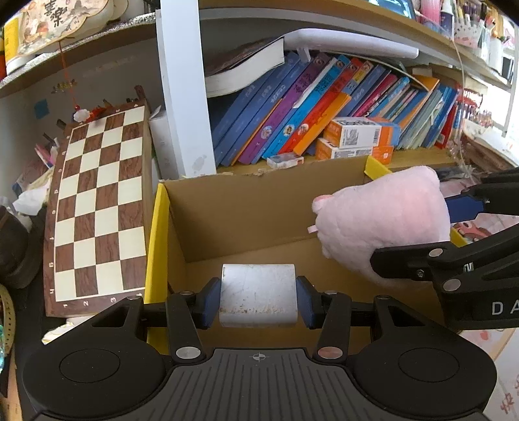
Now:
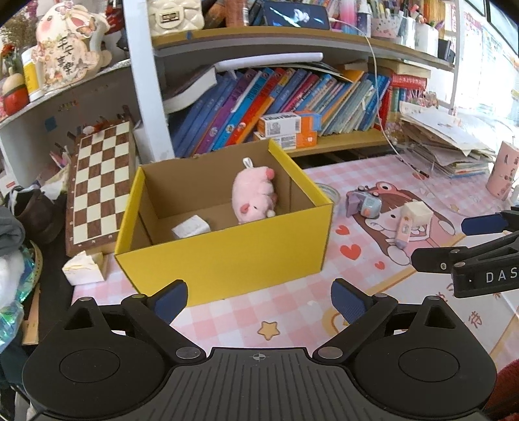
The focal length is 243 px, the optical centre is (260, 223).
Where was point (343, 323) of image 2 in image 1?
hidden
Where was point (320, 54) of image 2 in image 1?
[415, 50]
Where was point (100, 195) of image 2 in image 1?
[95, 224]
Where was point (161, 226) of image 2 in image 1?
[192, 274]
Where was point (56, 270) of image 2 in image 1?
[33, 339]
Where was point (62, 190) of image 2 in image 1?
[44, 203]
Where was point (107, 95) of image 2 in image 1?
[115, 73]
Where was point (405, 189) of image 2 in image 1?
[482, 227]
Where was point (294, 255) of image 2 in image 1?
hidden
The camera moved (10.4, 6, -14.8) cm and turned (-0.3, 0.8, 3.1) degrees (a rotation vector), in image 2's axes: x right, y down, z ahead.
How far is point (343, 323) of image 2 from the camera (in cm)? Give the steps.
In image 1: hidden, so can't triangulate
Depth by eye ≈ 26.7 cm
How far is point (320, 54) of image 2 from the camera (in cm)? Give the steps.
In image 1: (415, 50)
Lens distortion: too large to triangulate
Depth by eye ≈ 39.2 cm
